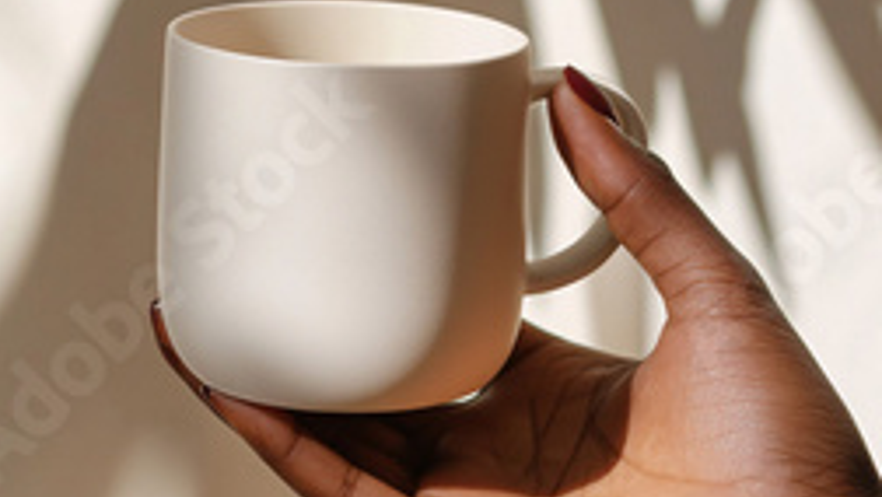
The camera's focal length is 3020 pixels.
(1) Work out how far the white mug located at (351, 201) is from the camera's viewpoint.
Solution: 64.7 cm
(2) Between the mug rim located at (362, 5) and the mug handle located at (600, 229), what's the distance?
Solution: 7.9 cm
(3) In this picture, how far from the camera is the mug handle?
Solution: 71.7 cm
